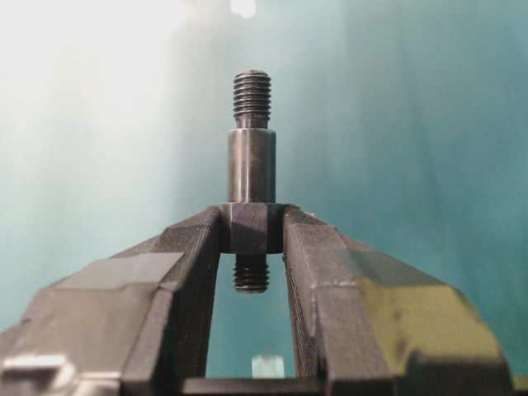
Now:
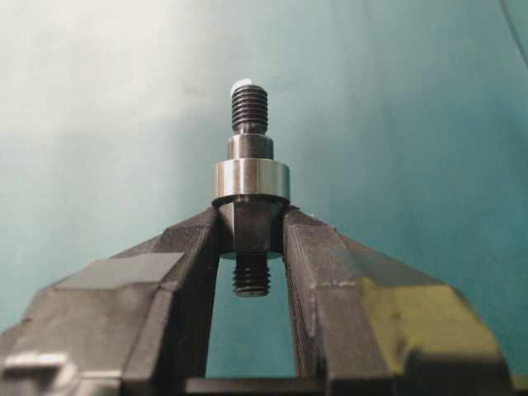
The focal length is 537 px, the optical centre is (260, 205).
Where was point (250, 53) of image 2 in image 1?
out of view
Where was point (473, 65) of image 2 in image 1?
out of view
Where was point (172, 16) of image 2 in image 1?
out of view
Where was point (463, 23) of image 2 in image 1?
out of view
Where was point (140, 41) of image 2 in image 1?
out of view
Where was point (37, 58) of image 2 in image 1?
out of view
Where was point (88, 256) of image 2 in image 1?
[88, 163]
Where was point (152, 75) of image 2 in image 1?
out of view
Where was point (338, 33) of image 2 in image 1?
out of view
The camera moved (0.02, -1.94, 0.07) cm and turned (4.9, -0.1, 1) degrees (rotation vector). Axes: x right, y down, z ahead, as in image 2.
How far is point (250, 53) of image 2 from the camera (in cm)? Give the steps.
Match in image 1: out of view, so can't triangulate
Depth ≈ 29.3 cm
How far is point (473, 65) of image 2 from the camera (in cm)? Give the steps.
Match in image 1: out of view, so can't triangulate
Depth ≈ 28.5 cm
